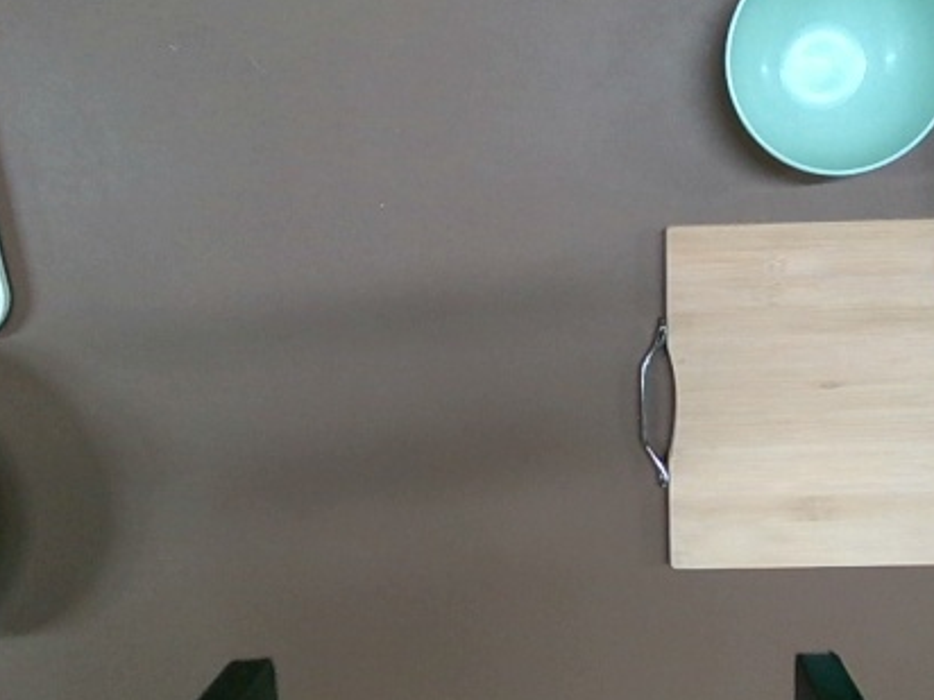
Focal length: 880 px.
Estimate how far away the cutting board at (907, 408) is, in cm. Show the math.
Physical size ≈ 23.6 cm
Opposite edges: (905, 221), (910, 565)
Apparent size = √((910 - 905)² + (565 - 221)²) = 344 px
Distance = focal length × physical size / apparent size = 880 × 23.6 / 344 = 60.4 cm
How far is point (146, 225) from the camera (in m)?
0.578
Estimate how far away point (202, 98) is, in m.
0.560
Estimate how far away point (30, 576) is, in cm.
63.5
